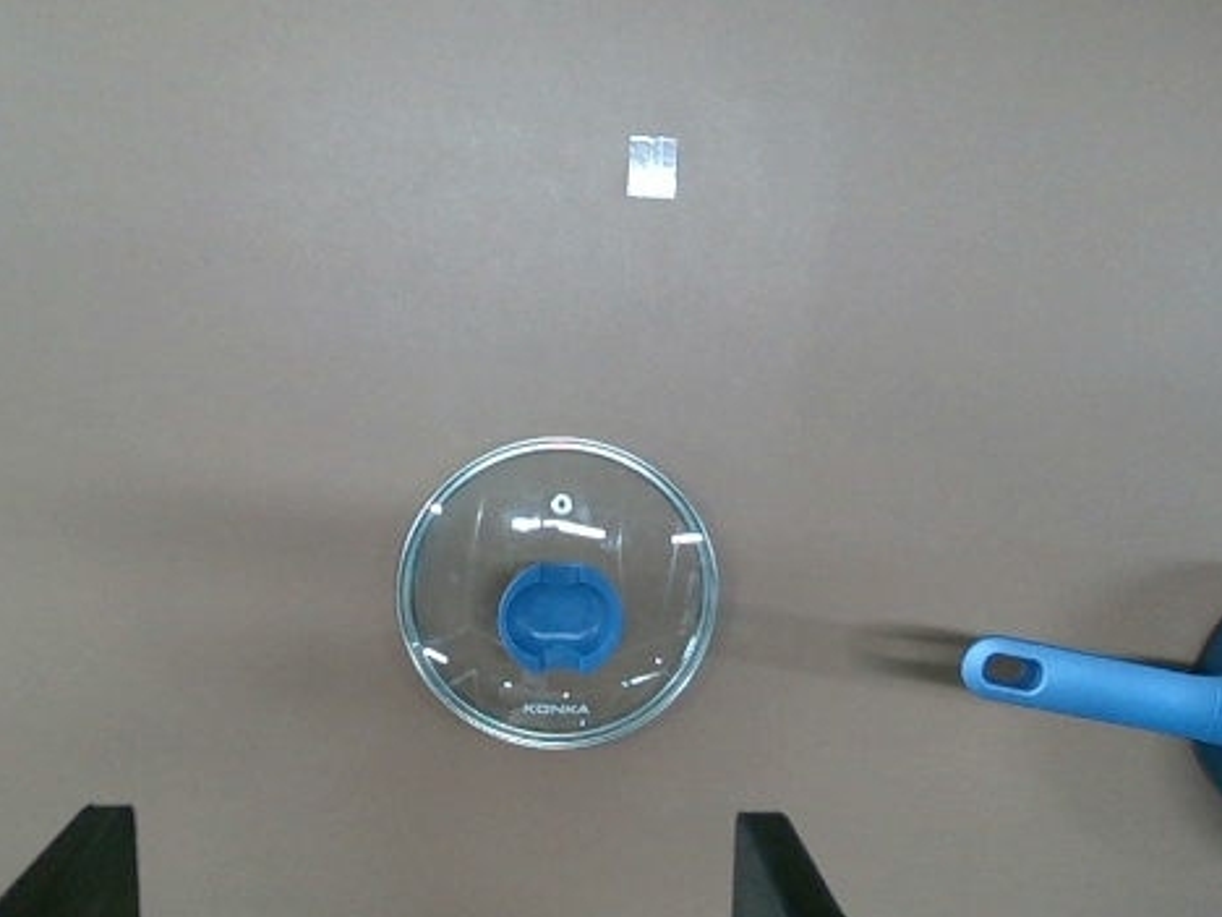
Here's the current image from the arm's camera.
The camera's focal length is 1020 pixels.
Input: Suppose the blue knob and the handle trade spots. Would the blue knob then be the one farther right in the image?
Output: yes
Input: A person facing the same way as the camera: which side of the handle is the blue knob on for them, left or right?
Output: left
